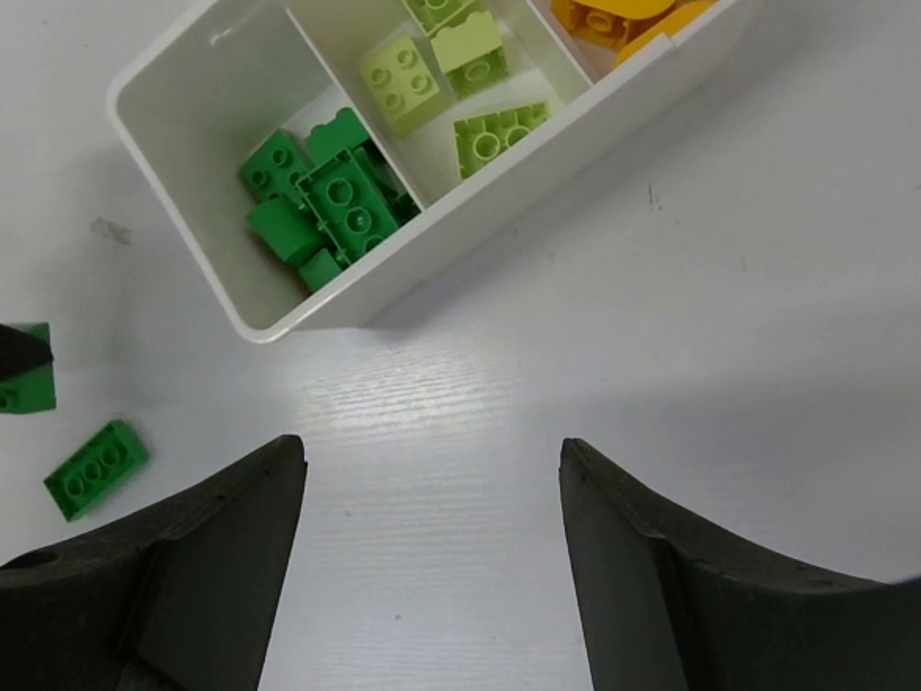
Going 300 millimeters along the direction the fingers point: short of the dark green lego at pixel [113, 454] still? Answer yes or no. no
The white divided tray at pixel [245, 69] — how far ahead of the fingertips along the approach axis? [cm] ~22.4 centimeters
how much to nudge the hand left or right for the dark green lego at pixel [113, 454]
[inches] 7.8 inches left
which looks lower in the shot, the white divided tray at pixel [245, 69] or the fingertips the fingertips
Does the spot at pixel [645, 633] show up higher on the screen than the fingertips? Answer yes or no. no
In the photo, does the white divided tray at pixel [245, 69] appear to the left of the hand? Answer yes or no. yes
